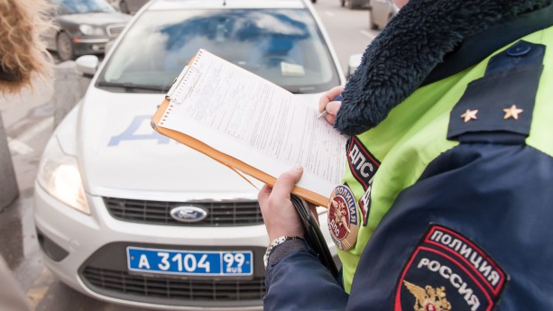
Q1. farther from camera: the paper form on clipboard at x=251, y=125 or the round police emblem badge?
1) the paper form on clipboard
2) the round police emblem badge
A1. 1)

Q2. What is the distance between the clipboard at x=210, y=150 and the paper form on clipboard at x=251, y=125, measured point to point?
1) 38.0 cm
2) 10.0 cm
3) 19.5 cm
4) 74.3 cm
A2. 2)

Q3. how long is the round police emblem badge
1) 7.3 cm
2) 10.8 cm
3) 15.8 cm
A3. 1)

